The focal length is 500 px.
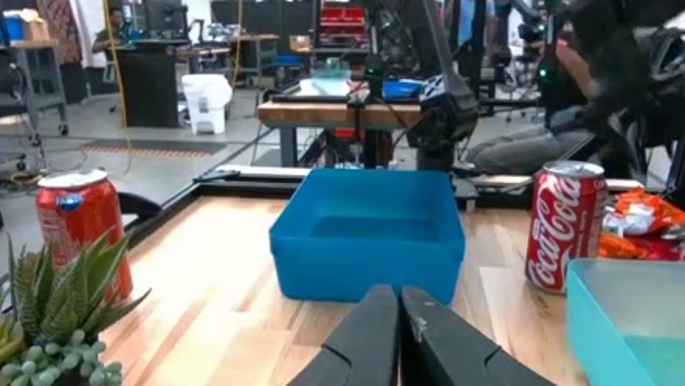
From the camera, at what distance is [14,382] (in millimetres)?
277

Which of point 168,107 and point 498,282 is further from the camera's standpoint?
point 168,107

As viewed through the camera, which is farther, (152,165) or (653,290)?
(152,165)

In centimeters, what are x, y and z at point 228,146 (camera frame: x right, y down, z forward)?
(-110.6, -44.7, 495.8)

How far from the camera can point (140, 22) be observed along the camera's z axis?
5549mm

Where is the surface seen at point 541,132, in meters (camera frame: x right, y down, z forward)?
(0.779, -0.235, 1.958)

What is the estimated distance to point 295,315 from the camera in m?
0.458

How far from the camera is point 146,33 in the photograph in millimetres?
5535

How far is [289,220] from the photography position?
550 millimetres

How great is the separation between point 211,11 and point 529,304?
18.809ft

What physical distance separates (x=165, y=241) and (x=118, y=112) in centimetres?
618.8

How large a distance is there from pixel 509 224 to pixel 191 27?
18.194 ft

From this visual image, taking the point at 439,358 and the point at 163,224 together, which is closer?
the point at 439,358

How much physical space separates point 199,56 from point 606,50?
5.562 m

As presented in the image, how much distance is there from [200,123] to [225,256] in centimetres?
523.9

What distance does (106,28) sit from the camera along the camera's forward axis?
550.4 centimetres

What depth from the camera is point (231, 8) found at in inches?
219.64

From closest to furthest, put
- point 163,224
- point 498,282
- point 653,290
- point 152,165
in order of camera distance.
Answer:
point 653,290
point 498,282
point 163,224
point 152,165

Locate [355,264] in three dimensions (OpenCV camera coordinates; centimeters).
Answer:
(1.2, 6.6, 46.2)

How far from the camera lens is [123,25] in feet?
18.062

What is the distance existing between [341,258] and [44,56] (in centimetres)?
589.2

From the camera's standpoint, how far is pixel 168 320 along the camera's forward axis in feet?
1.479

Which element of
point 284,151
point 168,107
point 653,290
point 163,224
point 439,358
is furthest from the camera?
point 168,107
